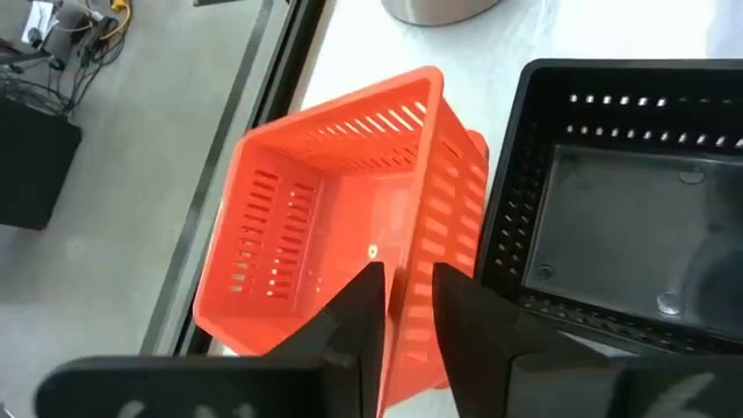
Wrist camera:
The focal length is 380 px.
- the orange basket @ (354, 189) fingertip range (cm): 14
